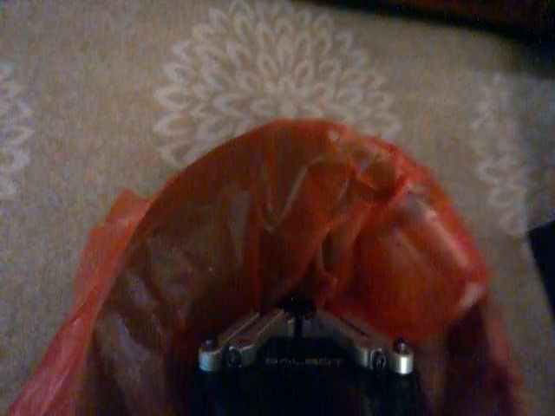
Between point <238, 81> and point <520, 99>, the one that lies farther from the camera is point <520, 99>.
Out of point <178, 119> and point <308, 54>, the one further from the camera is point <308, 54>.
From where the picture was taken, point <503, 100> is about 63.7 centimeters away.
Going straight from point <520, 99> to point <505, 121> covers 8.6 centimeters.
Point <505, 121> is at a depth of 61.6 centimeters.
